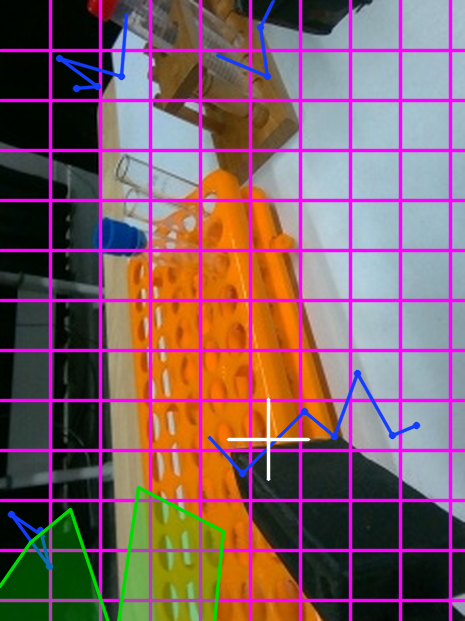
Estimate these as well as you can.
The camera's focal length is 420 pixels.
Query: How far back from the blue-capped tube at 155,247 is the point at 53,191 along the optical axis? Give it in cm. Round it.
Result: My estimate is 231cm.
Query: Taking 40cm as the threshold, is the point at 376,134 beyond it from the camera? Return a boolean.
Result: false
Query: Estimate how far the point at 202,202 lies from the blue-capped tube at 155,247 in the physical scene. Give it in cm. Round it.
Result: Best guess: 6cm.
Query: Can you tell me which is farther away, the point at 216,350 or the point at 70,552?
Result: I'd go with the point at 70,552.
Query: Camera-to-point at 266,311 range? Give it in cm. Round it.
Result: It's roughly 22cm from the lens.
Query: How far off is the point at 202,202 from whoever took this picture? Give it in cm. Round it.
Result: Maybe 24cm.
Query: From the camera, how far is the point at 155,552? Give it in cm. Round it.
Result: Approximately 25cm.
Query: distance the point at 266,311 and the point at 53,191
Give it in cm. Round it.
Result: Just about 265cm.
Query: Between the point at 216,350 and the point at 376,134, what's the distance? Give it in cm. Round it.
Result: Close to 15cm.
